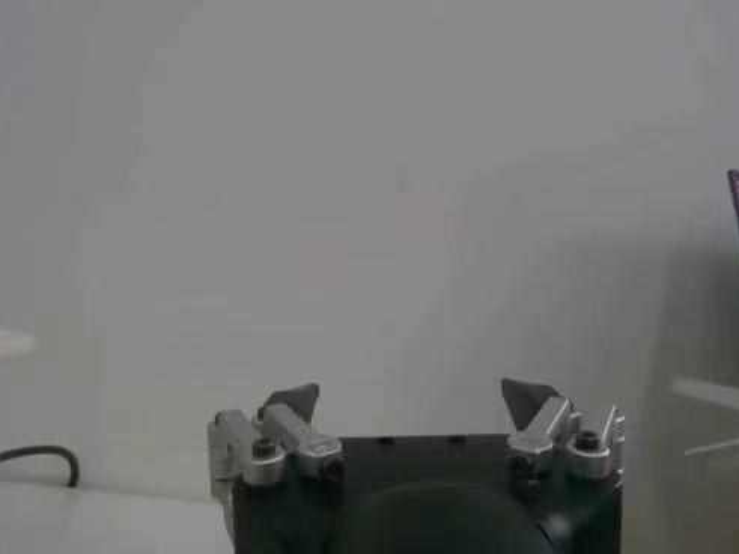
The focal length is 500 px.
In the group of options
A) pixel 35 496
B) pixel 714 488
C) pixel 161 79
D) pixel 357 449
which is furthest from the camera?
pixel 714 488

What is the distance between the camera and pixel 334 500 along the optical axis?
0.448 ft

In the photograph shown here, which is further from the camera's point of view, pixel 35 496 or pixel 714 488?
pixel 714 488

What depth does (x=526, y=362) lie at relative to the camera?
0.566m

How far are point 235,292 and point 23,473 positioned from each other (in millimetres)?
260

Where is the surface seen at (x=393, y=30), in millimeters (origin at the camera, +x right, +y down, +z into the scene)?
(28, -277, 561)

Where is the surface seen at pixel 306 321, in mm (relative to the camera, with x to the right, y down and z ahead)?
(-67, 47, 533)

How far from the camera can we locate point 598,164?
0.589 meters

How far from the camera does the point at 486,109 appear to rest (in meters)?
0.571

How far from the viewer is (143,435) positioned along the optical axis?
19.90 inches

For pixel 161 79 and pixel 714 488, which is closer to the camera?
pixel 161 79

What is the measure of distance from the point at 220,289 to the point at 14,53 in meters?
0.305

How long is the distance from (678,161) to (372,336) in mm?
446

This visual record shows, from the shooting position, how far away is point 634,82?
601mm

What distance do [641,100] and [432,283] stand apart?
357mm

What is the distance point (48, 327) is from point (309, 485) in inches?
18.18

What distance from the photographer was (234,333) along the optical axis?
0.522 metres

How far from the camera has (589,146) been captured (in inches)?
23.17

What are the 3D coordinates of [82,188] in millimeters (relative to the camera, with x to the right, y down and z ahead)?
(-287, -88, 513)

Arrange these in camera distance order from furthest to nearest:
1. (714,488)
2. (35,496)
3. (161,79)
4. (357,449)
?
1. (714,488)
2. (161,79)
3. (35,496)
4. (357,449)

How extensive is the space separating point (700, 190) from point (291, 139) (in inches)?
20.24

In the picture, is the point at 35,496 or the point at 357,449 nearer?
the point at 357,449

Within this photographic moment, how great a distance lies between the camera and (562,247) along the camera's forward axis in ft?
1.897
